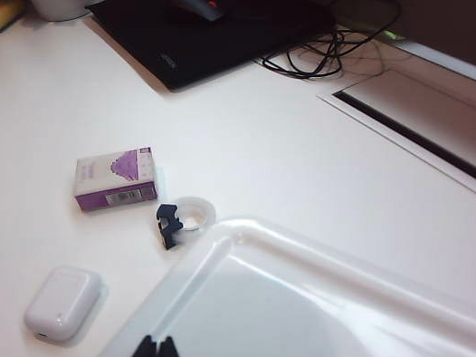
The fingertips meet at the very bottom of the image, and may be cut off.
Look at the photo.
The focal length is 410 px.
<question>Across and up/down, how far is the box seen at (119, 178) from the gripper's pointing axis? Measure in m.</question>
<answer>The alignment correction needed for the box seen at (119, 178) in the tool frame is 0.069 meters left and 0.103 meters down.</answer>
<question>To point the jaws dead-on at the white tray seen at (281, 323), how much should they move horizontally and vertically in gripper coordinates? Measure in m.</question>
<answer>It's 0.064 meters right and 0.144 meters down in the gripper's frame.</answer>
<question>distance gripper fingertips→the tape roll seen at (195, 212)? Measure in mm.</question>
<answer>264 millimeters away.</answer>
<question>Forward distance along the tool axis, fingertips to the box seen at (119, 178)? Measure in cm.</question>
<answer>26.3 centimeters forward.</answer>
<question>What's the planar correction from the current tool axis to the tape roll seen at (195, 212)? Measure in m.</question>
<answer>The alignment correction needed for the tape roll seen at (195, 212) in gripper coordinates is 0.002 meters right and 0.120 meters down.</answer>
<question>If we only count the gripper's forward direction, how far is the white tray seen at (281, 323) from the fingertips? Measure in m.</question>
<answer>I'd say 0.135 meters.</answer>
